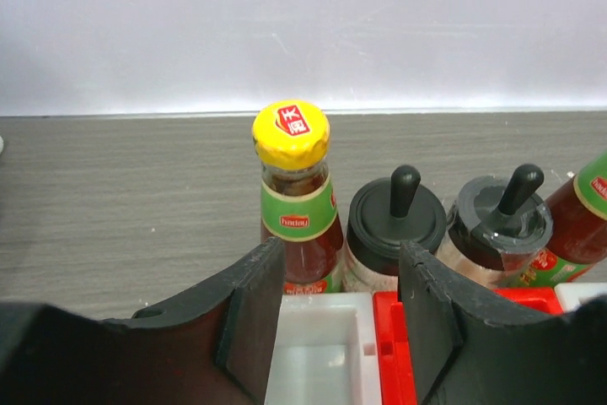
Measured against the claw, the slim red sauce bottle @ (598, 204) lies right.
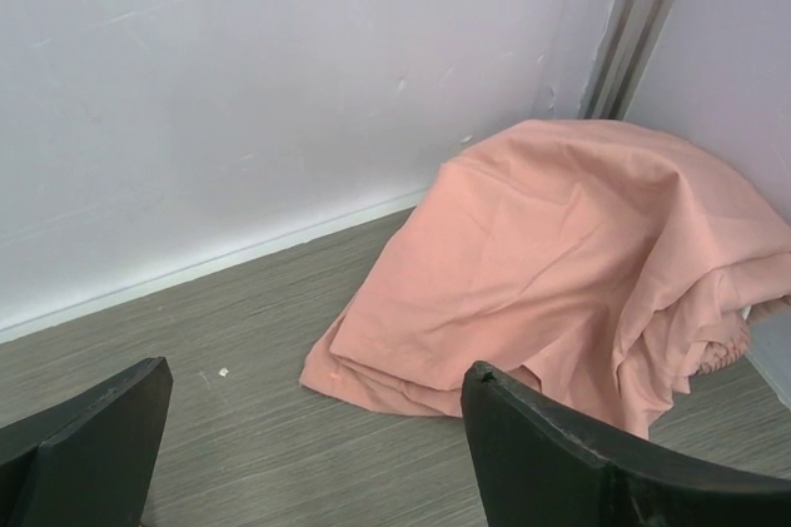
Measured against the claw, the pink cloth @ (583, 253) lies right.
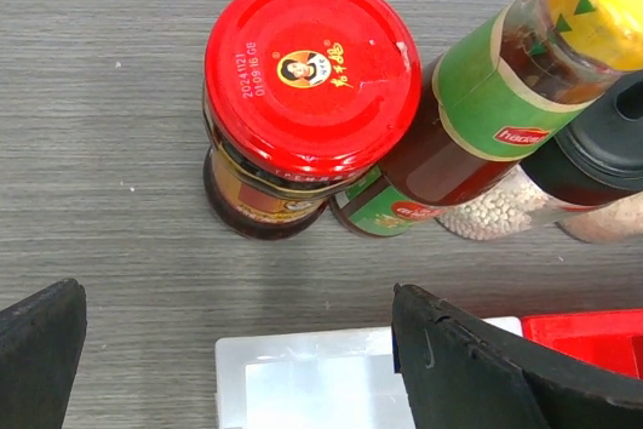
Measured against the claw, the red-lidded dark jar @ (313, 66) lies right.
